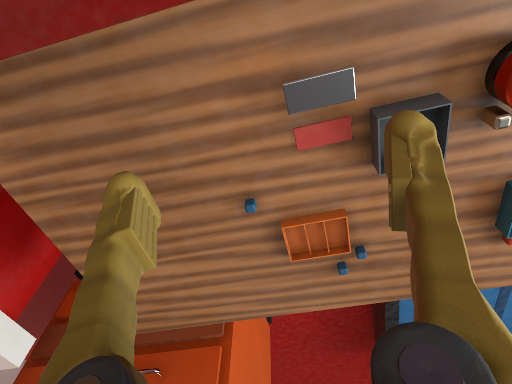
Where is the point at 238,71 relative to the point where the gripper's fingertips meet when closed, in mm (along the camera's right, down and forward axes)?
(-33, -200, 404)

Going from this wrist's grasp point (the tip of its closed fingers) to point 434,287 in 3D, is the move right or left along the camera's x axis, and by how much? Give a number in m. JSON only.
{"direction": "right", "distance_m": 0.034}

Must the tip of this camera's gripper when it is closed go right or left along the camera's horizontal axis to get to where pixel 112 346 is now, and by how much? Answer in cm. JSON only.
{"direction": "left", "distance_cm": 3.8}

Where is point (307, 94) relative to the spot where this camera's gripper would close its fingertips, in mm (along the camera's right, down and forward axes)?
(83, -151, 376)

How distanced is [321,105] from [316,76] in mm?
49

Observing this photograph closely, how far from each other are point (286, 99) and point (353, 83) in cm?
10.9

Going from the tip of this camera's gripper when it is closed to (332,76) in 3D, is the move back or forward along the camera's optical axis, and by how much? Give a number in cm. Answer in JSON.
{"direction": "forward", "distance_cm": 35.8}

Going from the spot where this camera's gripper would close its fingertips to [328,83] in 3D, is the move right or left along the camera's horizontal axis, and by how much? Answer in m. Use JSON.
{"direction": "right", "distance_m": 0.115}

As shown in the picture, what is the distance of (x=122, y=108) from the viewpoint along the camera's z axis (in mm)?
583

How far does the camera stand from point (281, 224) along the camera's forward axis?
72.6 cm

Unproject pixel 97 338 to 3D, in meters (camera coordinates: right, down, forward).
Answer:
(-0.038, 0.035, 0.075)

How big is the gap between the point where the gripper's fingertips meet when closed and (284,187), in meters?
0.552

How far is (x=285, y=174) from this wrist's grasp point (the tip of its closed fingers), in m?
0.533

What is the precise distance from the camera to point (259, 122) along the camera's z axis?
59.5 cm

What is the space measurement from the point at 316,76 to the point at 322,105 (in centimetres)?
5.0

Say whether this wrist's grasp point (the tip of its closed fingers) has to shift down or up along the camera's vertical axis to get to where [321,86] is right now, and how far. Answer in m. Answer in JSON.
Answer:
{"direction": "up", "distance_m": 0.161}

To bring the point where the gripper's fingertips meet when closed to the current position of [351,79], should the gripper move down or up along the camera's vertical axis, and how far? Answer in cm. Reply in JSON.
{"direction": "up", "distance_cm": 17.0}

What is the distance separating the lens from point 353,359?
283.6cm

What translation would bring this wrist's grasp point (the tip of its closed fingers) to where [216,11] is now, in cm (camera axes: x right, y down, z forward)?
(-6.4, -27.3, 35.1)

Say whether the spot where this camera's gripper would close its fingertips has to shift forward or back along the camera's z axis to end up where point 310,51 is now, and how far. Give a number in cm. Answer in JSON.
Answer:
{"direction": "forward", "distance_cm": 38.3}
